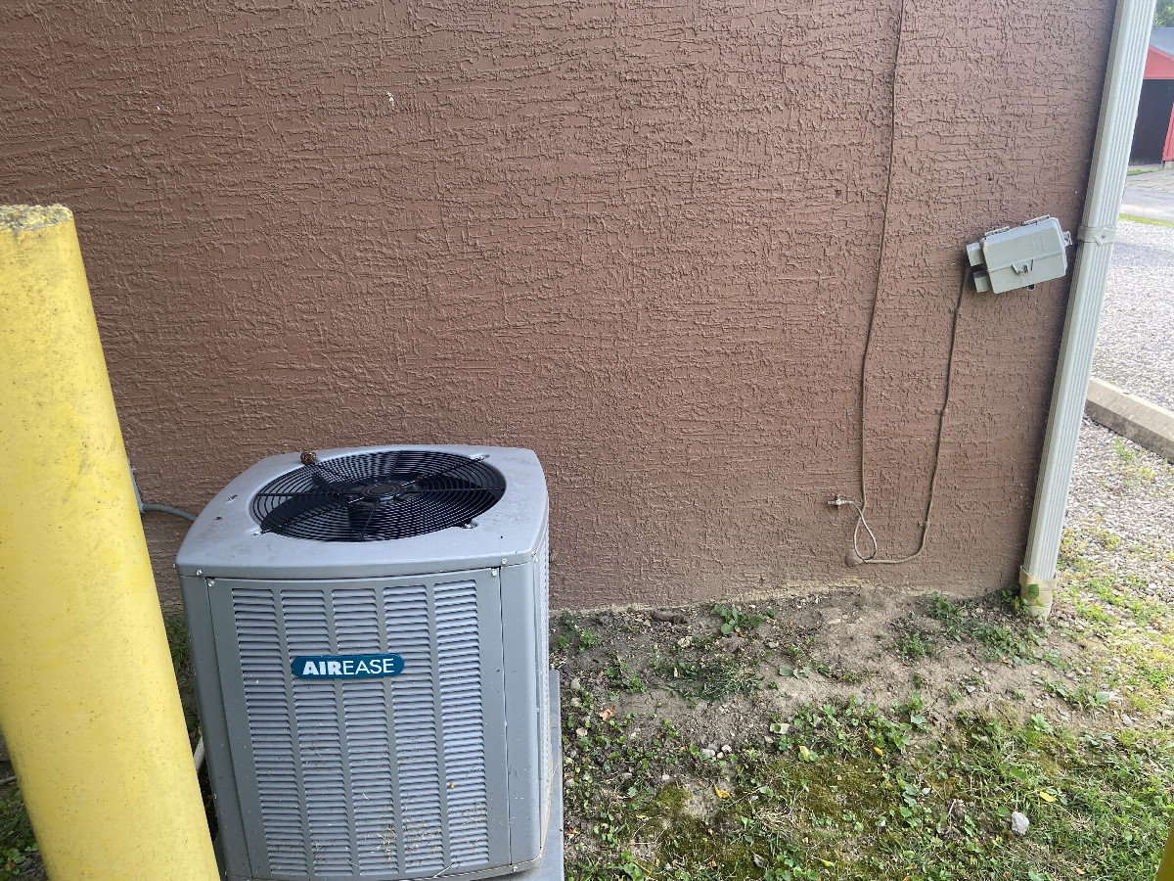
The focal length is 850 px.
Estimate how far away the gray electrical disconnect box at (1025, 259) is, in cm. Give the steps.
Opposite edges: (972, 269), (1072, 242)
Actual span ≈ 37.8 cm
Apparent span = sqrt((1072 - 972)^2 + (269 - 242)^2) = 104 px
Distance from the camera = focal length * actual span / apparent span = 850 * 37.8 / 104 = 308.9 cm
